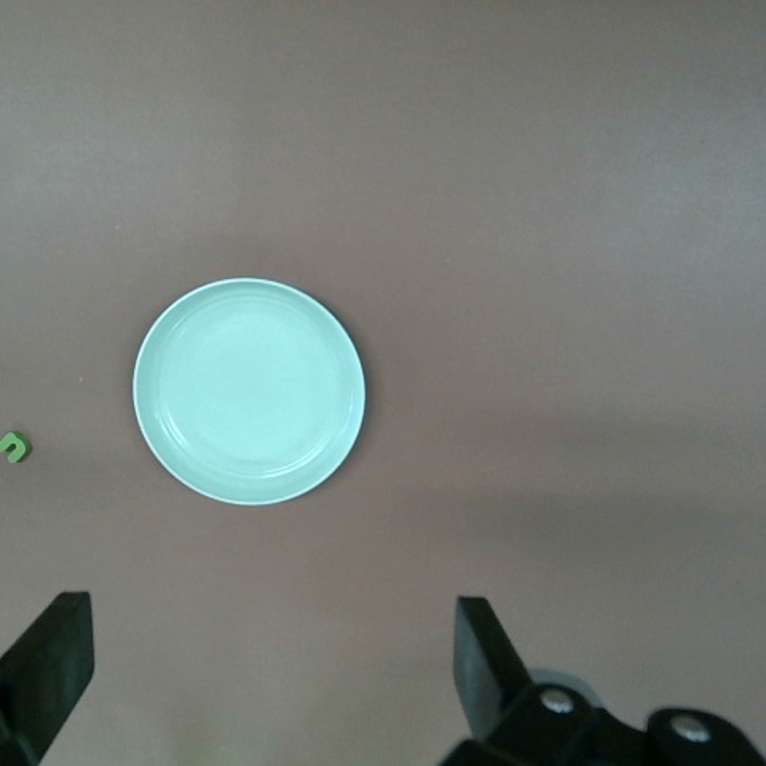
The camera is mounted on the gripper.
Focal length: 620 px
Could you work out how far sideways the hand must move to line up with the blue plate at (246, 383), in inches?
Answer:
left 2.0
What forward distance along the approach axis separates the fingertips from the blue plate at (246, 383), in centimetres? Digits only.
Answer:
38.5
